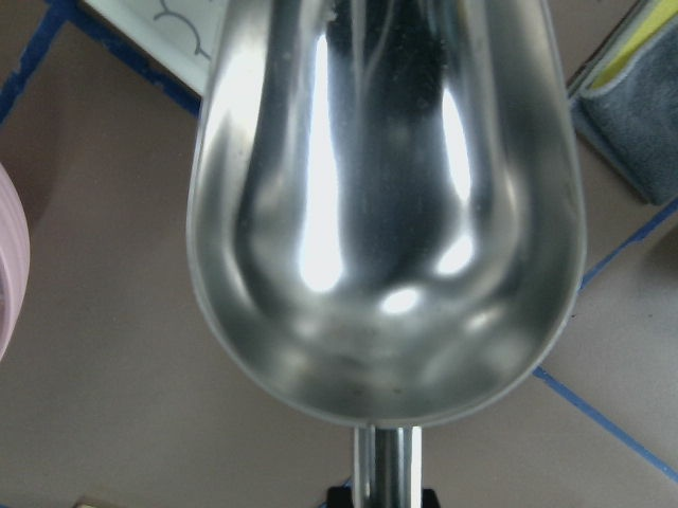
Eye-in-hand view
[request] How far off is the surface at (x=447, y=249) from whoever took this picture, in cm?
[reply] 13.6 cm
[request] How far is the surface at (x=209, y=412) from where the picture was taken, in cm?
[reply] 40.8 cm
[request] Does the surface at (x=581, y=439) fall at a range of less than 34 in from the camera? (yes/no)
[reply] yes
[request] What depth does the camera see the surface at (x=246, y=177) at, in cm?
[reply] 14.0 cm
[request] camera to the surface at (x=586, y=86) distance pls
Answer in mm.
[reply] 309 mm
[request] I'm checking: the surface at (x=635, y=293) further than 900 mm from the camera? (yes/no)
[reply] no
